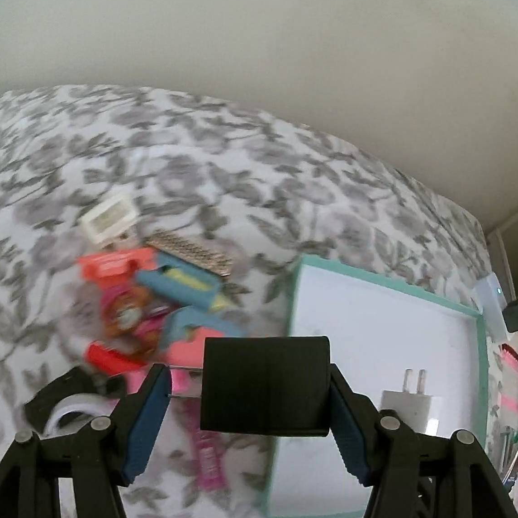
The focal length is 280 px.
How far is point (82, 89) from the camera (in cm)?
33.8
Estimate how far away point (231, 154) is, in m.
0.317
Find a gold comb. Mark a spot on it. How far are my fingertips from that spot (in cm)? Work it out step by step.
Where the fingertips would meet: at (241, 369), depth ≈ 13.1 cm
Gold comb: at (169, 242), depth ≈ 24.4 cm
Forward = object depth − fingertip depth = 24.4 − 13.1 = 11.3 cm
Right of the fingertips ≈ -6.6 cm
Down from the fingertips ≈ -8.4 cm
Total distance = √(forward² + right² + down²) = √(11.3² + (-6.6)² + (-8.4)²) = 15.6 cm
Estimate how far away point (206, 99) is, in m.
0.359
